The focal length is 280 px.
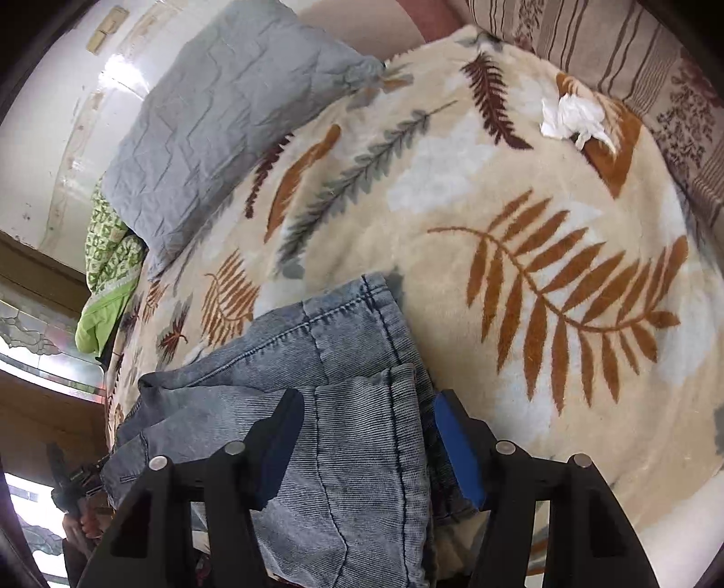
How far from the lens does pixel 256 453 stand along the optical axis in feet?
0.242

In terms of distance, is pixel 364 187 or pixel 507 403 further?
pixel 364 187

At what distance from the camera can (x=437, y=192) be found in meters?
0.208

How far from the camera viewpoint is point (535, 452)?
4.77 inches

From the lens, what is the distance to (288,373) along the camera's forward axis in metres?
0.201

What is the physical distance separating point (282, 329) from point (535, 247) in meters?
0.192

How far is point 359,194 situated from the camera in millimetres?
259

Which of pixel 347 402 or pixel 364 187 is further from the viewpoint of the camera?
pixel 364 187

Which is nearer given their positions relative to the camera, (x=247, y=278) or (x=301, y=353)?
(x=301, y=353)

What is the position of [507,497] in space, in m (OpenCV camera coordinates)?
(0.036, 0.046, 0.054)

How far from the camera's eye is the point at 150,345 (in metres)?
0.438

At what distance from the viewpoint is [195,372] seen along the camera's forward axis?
28.3 cm

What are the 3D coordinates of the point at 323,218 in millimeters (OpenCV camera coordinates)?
(-44, -100, 263)

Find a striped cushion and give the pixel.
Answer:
[634,59]

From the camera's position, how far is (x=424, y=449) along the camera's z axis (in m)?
0.133

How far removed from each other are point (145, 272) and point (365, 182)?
70.0cm

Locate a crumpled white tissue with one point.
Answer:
[572,118]

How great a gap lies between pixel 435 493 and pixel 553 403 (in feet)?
0.272

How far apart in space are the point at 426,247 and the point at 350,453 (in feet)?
0.492
